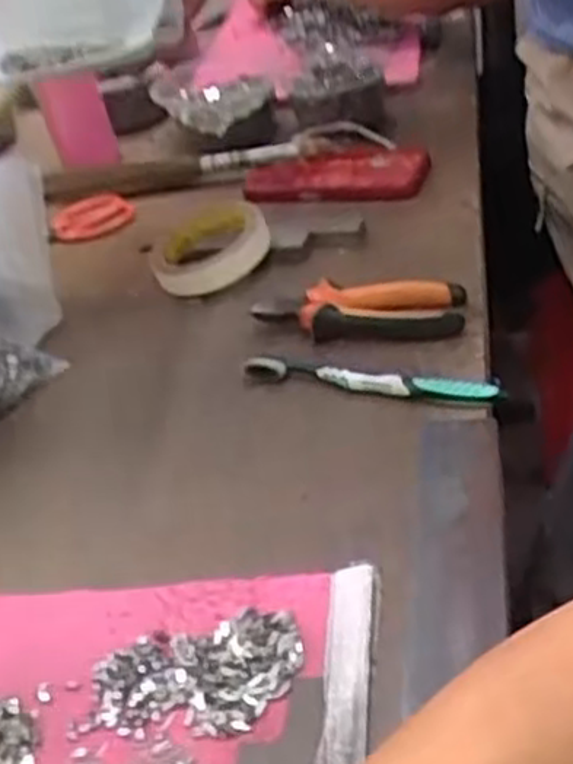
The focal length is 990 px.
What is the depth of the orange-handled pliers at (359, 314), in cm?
71.5
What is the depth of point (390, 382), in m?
0.64
